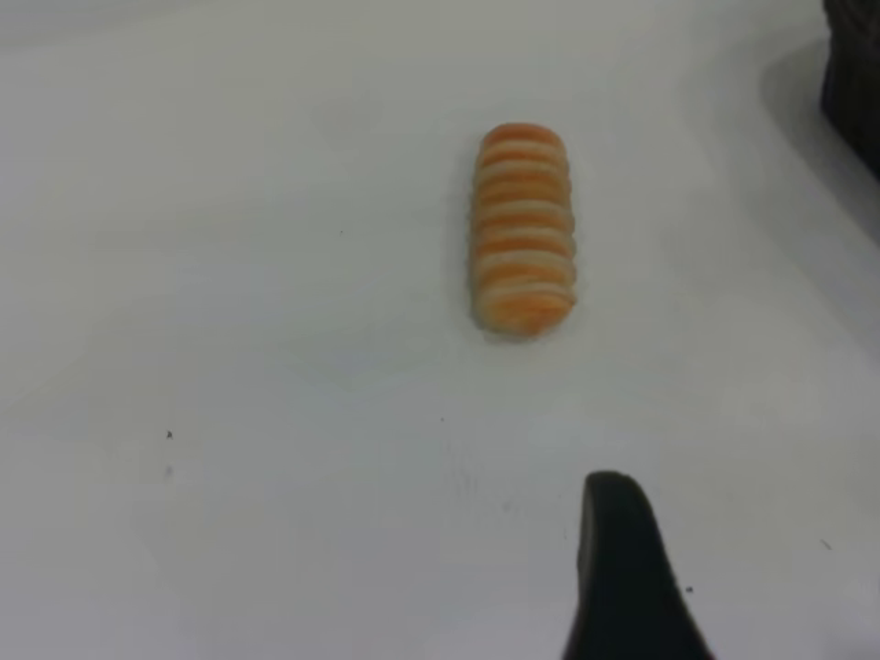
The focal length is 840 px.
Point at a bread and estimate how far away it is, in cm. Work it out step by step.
Position in the image: (524, 275)
Endpoints: (472, 230), (572, 230)
Size in pixels = 572 - 472 = 100 px
Real size ~ 6.3 cm
Depth = focal length * real size / size in pixels = 840 * 6.3 / 100 = 52.9 cm
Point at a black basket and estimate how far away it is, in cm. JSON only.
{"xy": [850, 92], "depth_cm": 56.8}
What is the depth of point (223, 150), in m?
0.571
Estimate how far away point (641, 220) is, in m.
0.568
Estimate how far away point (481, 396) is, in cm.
50.5
